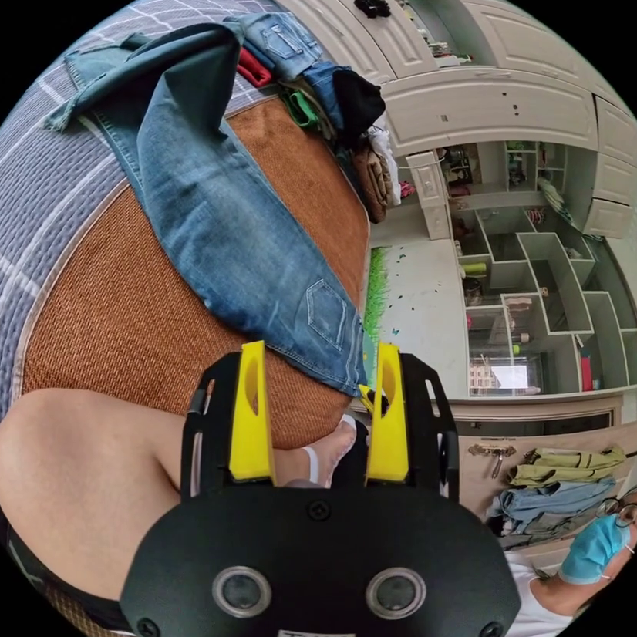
Need depth of pixel column 324, row 272 from the camera.
About 56.3 centimetres

depth of pixel column 162, row 273
About 23.8 centimetres

Which is nearer to the camera, would you say: pixel column 203, row 212 or pixel column 503, row 273?
Pixel column 203, row 212

Which of pixel column 188, row 379 and pixel column 255, row 267 is at the front, depth-wise?
Pixel column 188, row 379

What depth would a depth sensor at the camera report for pixel column 274, row 208?
About 42.3 centimetres

